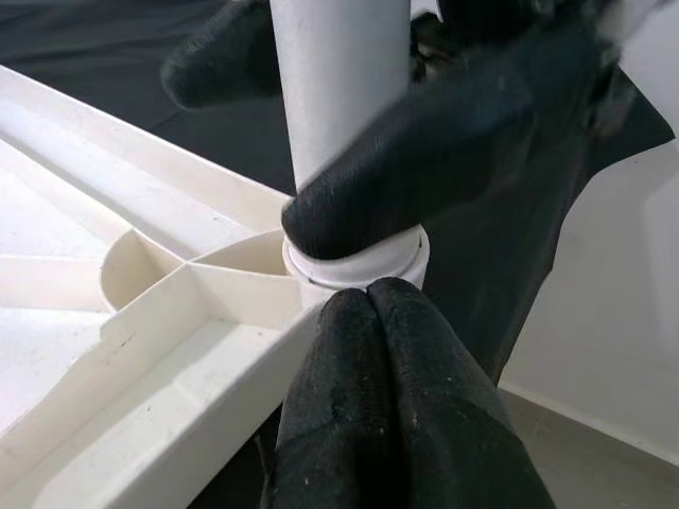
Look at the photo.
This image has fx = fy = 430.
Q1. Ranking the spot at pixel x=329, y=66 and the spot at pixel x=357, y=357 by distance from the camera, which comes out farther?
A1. spot at pixel x=329, y=66

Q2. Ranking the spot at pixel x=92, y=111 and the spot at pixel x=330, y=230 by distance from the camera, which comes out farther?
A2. spot at pixel x=92, y=111

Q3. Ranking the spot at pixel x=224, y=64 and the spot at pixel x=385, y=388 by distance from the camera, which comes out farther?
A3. spot at pixel x=224, y=64

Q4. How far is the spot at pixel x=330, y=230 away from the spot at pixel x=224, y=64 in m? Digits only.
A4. 0.075

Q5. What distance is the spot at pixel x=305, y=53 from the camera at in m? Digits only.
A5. 0.104

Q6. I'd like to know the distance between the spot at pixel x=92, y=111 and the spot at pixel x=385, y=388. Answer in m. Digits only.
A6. 0.277

